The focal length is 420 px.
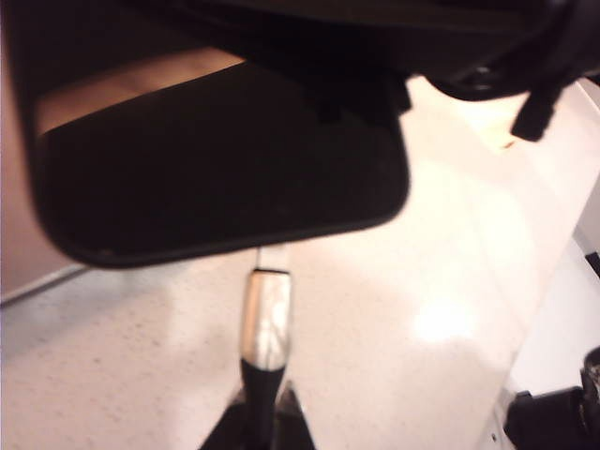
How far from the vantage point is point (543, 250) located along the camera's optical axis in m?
0.471

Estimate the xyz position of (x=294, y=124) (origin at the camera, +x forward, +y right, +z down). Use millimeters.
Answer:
(91, -3, -22)

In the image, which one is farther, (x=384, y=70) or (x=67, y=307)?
(x=67, y=307)

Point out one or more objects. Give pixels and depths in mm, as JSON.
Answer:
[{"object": "phone", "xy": [217, 169], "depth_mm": 81}]

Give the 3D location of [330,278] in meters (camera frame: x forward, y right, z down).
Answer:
(0.262, 0.014, 0.033)

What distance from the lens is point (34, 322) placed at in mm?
162

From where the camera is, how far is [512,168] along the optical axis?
53.5 centimetres

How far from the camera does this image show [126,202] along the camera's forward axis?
72 millimetres

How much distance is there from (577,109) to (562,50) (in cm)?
90.9

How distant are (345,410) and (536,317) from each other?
0.254m

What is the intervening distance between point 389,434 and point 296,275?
0.100m

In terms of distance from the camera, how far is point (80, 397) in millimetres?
159

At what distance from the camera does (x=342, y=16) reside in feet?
0.287

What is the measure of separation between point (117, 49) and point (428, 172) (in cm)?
35.6

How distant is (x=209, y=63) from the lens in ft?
0.281

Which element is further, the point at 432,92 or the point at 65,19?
the point at 432,92

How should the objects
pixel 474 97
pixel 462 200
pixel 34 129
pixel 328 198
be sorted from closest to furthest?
pixel 34 129
pixel 328 198
pixel 474 97
pixel 462 200

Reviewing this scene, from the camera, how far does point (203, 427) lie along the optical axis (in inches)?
7.06
